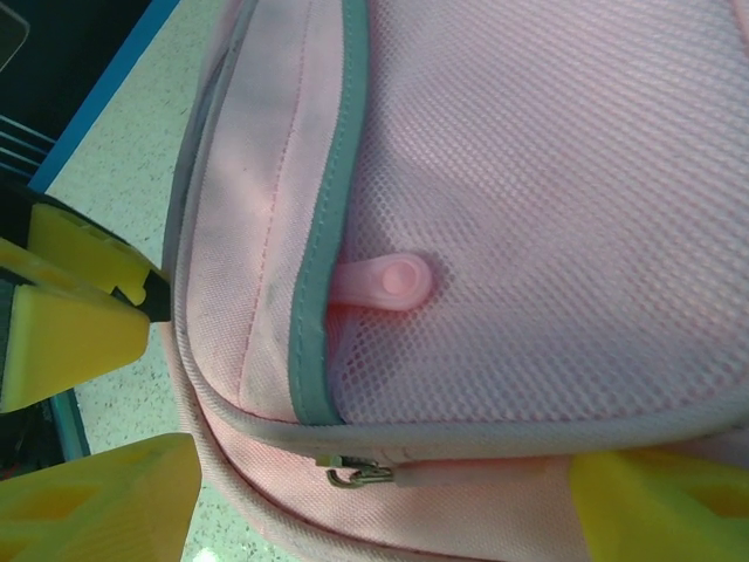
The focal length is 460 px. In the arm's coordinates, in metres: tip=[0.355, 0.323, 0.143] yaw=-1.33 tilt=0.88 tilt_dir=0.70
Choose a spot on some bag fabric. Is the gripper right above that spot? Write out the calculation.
Bag fabric: at (565, 283)
Going straight down, the gripper lands at: (401, 454)
Gap right in the picture ~ 0.038 m
Gap up in the picture ~ 0.032 m
Picture right, in the arm's axes = (cos(yaw), sin(yaw)) = (cos(-1.33), sin(-1.33)) = (0.238, -0.971)
Picture up, in the arm's axes = (-sin(yaw), cos(yaw)) = (0.971, 0.238)
Move = gap right * picture right + gap up * picture up = 0.038 * (0.238, -0.971) + 0.032 * (0.971, 0.238) = (0.040, -0.029) m
Goal = tip + move = (0.355, 0.323) + (0.040, -0.029) = (0.395, 0.294) m
Length of the move = sqrt(0.040**2 + (-0.029)**2) = 0.049 m
Lined up (within 0.02 m)? 0.049 >= 0.02, so no
